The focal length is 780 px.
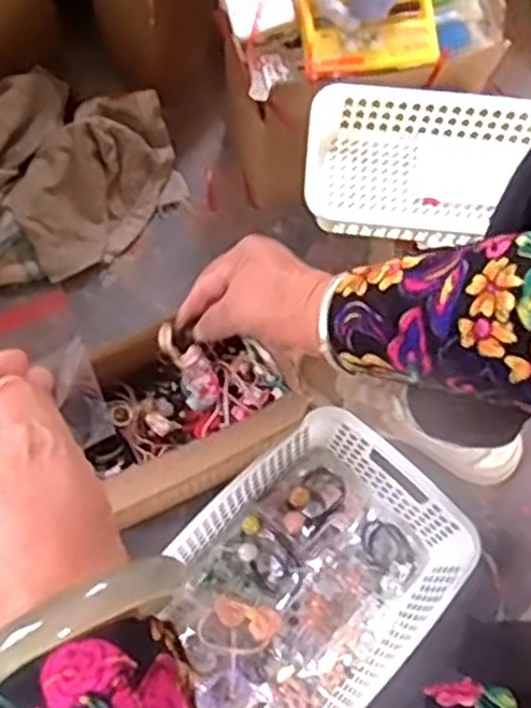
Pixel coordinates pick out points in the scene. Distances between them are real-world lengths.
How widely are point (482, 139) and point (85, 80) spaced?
0.521m

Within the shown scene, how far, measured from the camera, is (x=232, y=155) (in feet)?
3.025

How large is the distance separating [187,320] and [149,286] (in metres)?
0.333

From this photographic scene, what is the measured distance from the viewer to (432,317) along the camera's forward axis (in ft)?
1.328

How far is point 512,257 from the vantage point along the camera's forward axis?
383mm

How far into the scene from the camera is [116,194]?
0.860 metres

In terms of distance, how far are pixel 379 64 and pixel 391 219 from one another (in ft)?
0.510

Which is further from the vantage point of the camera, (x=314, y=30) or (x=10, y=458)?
(x=314, y=30)

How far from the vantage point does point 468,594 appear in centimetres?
76.1

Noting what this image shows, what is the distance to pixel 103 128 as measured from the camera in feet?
2.723

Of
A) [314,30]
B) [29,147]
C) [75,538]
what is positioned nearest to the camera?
[75,538]

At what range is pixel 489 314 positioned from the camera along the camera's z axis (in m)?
0.382

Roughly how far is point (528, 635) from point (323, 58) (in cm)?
49.6

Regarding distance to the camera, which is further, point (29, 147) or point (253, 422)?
point (29, 147)

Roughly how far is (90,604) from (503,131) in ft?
1.932

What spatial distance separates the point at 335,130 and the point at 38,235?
13.39 inches

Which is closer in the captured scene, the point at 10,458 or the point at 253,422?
the point at 10,458

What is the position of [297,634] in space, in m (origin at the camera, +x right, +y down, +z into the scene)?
(0.028, 0.259, 0.727)

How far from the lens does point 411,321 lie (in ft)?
1.367

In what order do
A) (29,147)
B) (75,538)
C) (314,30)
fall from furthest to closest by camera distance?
(29,147) → (314,30) → (75,538)

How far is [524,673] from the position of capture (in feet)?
1.218

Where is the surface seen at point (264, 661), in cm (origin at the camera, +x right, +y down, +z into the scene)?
(-0.1, 27.7, 70.7)

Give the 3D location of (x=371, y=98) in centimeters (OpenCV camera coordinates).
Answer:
(8.9, -21.8, 67.3)
